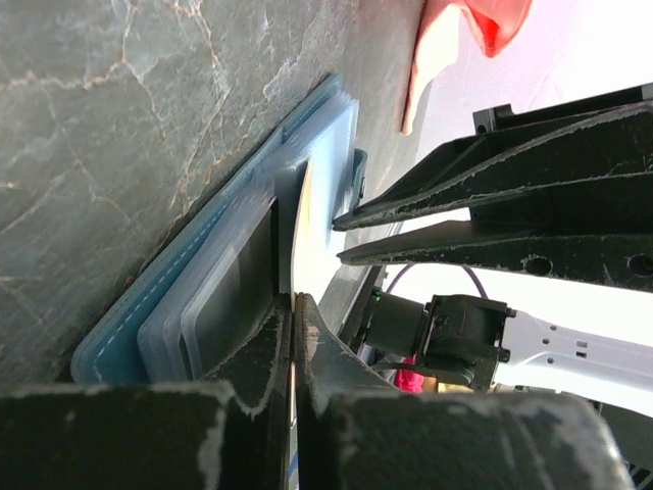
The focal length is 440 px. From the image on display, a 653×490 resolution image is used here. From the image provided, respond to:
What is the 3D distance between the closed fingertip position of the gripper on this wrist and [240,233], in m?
0.04

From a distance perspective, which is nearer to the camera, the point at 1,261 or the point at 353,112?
the point at 1,261

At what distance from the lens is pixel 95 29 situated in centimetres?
7.0

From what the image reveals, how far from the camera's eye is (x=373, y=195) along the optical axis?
39.1 cm

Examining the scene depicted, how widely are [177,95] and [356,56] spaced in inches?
5.79

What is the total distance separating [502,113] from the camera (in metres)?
0.22

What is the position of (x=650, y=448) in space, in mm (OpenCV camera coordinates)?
(654, 413, 928)

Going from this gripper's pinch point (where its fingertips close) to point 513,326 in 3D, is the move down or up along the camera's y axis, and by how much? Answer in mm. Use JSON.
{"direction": "down", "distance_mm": 60}

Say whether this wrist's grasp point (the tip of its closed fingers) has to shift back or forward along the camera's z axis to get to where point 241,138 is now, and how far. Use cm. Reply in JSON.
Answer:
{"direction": "back", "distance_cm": 2.1}

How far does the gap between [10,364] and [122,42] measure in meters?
0.06

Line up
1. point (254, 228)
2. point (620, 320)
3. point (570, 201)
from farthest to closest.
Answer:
point (620, 320), point (570, 201), point (254, 228)

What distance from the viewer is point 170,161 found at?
99 millimetres

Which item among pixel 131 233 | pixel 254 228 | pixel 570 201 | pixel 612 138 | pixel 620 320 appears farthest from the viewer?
pixel 620 320

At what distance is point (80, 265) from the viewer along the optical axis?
0.08 m

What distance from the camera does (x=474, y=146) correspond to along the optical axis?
20.6 cm

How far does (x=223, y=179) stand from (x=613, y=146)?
0.13m

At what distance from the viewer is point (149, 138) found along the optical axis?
0.09 m

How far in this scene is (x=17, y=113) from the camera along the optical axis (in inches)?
2.39

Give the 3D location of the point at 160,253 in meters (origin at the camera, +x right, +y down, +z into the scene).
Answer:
(-0.040, 0.002, 0.105)

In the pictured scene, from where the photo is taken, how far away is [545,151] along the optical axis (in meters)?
0.16

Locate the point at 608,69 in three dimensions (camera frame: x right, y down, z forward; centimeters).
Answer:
(35.1, -21.9, 57.0)

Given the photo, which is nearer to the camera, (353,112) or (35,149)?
(35,149)

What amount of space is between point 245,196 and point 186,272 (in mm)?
32

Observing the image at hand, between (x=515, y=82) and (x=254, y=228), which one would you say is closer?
(x=254, y=228)

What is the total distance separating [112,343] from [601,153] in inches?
6.29

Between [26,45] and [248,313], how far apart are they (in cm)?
8.7

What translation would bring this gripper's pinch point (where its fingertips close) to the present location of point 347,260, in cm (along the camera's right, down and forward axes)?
(2.1, -1.2, 5.4)
